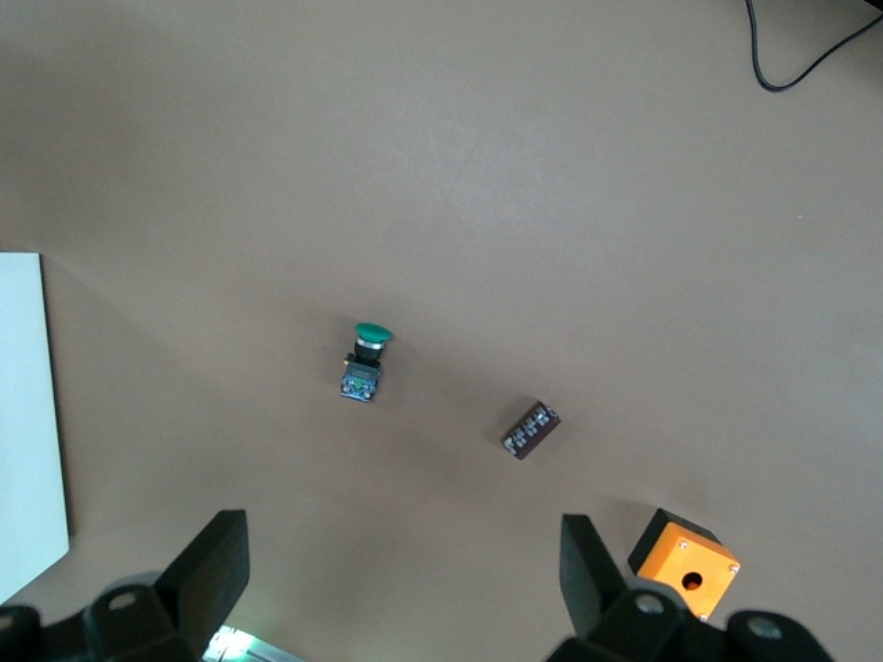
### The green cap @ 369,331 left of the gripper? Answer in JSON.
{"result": true}

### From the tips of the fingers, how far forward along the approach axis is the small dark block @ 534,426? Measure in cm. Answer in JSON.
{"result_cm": 39.0}

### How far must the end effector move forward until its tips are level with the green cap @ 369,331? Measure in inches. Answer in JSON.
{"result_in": 15.5}

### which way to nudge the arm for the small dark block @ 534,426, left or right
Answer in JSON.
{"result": "right"}

